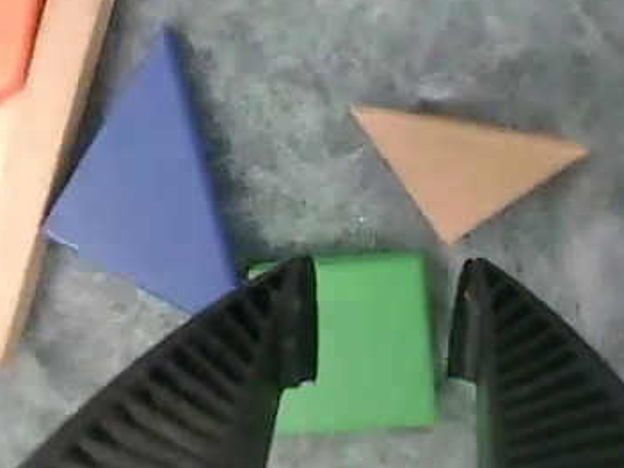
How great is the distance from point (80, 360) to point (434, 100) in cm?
9.5

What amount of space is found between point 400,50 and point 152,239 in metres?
0.063

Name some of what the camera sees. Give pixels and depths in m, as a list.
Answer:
- tan triangle [466,168]: 0.160 m

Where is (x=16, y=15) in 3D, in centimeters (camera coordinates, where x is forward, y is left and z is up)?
(15.3, 5.6, 4.1)

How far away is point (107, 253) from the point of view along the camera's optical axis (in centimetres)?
16.5

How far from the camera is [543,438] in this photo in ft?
0.305

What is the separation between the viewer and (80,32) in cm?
15.4

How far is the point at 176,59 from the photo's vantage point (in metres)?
0.158

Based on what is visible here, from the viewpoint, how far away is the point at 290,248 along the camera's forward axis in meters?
0.173

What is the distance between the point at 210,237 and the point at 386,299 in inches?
1.49

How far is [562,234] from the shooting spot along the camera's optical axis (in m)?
0.168

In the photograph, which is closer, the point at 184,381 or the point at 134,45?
the point at 184,381

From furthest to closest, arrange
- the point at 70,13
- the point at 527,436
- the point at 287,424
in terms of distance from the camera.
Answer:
the point at 287,424 > the point at 70,13 > the point at 527,436

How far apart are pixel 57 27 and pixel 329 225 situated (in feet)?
0.219

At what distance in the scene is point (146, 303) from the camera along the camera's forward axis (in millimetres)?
178

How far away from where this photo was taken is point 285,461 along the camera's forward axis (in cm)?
18.7

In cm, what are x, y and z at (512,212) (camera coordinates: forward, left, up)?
(16.8, -4.2, 0.4)

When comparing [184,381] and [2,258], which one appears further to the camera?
[2,258]
